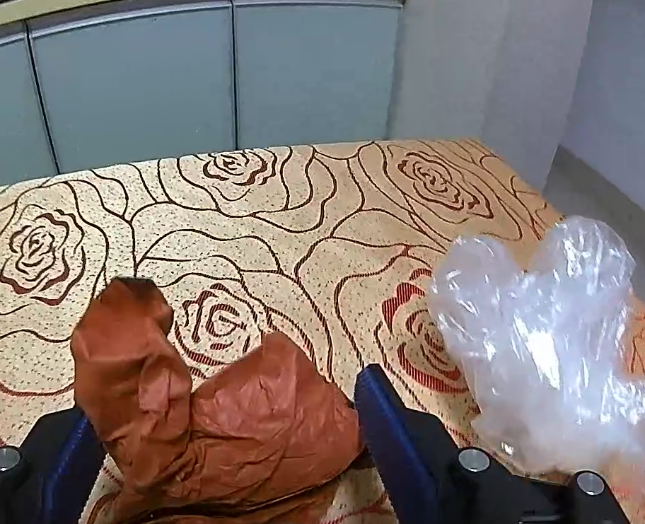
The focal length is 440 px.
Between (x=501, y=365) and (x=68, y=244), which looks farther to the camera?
(x=68, y=244)

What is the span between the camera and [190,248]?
0.220 meters

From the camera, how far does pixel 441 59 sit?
0.792m

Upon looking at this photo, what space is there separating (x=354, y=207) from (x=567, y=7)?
0.780 meters

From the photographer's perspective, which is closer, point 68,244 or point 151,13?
point 68,244

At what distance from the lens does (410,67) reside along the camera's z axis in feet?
2.885

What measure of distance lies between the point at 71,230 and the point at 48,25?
1.881ft

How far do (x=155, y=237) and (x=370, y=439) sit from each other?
0.553 feet

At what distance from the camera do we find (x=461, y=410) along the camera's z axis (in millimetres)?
166

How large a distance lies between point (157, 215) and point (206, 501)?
186 mm

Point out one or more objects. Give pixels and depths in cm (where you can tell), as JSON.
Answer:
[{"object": "crumpled clear plastic bag", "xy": [547, 356]}, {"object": "crumpled brown paper bag", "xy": [208, 419], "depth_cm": 8.7}]

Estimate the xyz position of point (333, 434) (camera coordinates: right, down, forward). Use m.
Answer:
(0.004, 0.043, 0.103)

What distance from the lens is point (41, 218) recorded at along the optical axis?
0.733 feet

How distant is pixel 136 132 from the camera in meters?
0.735

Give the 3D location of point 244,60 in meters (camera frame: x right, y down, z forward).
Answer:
(-0.133, -0.379, 0.748)

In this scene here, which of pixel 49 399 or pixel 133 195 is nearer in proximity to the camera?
pixel 49 399

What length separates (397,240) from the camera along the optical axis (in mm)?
244

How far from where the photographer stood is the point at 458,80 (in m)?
0.777
